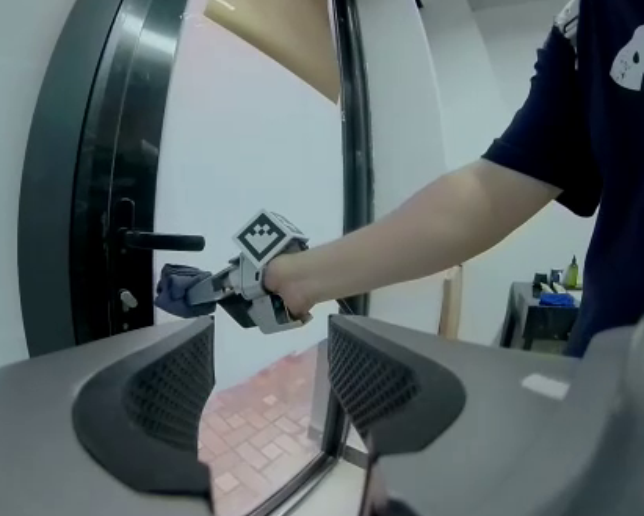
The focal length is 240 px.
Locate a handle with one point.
(159, 243)
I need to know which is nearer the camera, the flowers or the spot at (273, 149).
Not in the image.
